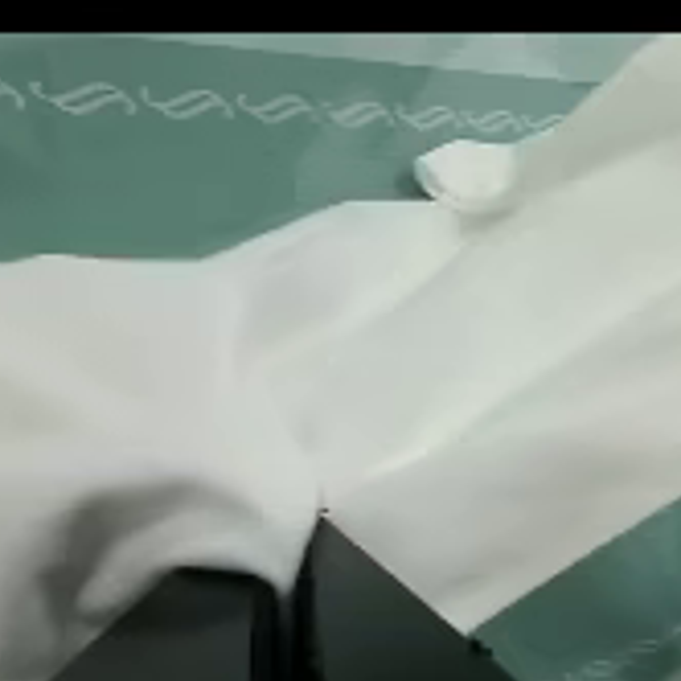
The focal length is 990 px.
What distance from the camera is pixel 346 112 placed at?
36.4cm

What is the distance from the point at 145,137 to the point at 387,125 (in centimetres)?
10.5

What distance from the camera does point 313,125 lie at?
354 mm

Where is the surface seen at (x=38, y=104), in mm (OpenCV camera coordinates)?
(-88, -69, 288)

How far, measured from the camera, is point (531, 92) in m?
0.430

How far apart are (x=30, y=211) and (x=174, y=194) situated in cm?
4.9

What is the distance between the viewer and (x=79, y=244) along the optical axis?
292mm

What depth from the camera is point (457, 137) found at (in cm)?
39.9

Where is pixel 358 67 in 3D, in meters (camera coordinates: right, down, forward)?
(0.007, -0.100, 0.370)

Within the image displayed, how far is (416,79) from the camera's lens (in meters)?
0.388

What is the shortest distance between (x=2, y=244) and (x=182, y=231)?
60mm

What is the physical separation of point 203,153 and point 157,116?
19 mm

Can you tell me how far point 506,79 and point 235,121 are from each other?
14.1cm

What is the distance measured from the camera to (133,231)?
0.997ft

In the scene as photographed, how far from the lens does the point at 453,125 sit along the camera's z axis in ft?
1.307

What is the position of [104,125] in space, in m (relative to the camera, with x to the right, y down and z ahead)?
(-0.072, -0.066, 0.301)

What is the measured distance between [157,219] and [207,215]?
0.018 metres

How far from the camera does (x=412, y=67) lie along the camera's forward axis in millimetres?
387
